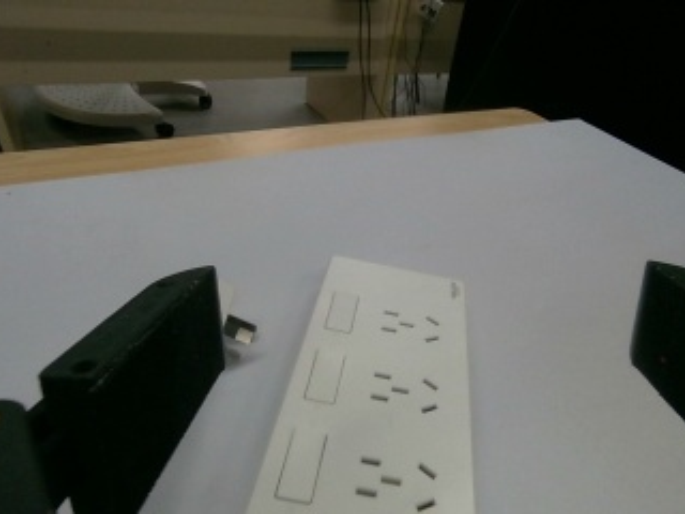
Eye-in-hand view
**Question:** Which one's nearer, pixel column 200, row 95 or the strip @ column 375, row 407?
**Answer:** the strip @ column 375, row 407

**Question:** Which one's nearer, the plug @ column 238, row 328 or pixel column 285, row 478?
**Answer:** pixel column 285, row 478

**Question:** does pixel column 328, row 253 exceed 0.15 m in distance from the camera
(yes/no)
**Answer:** yes

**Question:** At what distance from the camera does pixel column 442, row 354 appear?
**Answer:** 23.7 cm

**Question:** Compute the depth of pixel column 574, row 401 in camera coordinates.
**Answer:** 25.2 cm

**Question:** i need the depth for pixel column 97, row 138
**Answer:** 174.7 cm

